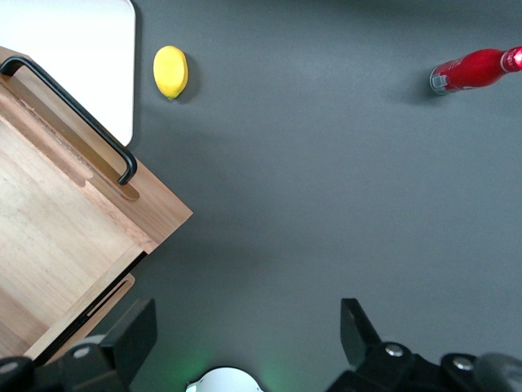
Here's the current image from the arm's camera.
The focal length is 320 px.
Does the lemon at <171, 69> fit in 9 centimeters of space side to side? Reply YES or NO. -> YES
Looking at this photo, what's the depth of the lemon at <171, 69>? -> 52.3 centimeters
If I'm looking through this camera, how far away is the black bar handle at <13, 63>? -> 29.7 centimeters
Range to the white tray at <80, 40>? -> 54.9 centimeters
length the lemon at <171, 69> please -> 8.6 centimeters
